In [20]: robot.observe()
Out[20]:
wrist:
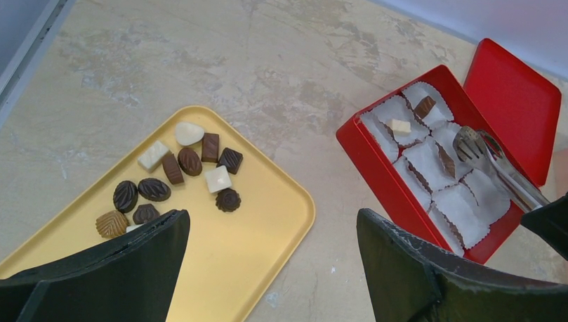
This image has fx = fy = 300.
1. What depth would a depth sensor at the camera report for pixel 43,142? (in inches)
13 inches
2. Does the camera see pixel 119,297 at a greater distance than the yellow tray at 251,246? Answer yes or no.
no
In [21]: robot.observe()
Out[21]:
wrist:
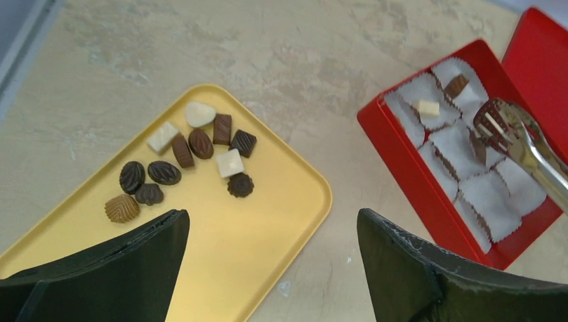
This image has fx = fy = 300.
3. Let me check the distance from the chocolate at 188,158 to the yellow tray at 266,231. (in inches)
5 inches
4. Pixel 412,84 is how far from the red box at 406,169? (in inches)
5 inches
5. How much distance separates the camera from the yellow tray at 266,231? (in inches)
14 inches
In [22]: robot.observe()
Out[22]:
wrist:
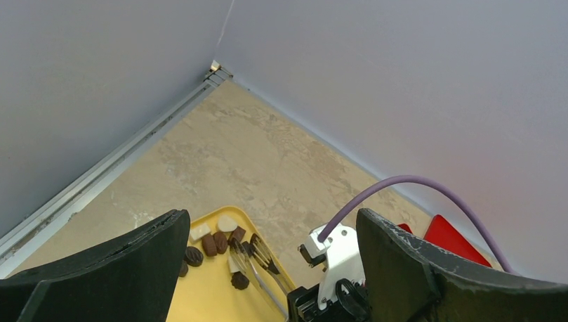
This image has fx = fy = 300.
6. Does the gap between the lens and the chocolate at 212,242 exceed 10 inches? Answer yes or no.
yes
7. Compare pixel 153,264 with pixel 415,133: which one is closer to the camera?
pixel 153,264
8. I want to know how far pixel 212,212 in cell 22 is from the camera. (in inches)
20 inches
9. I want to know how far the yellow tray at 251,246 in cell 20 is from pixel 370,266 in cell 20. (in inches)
10 inches
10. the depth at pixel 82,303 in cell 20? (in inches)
3 inches
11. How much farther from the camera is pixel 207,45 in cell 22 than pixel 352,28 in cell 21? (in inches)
10 inches
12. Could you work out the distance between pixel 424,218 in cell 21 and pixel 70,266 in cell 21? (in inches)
15 inches
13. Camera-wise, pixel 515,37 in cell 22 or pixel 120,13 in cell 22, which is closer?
pixel 120,13 in cell 22
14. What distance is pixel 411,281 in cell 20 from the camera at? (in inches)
3 inches
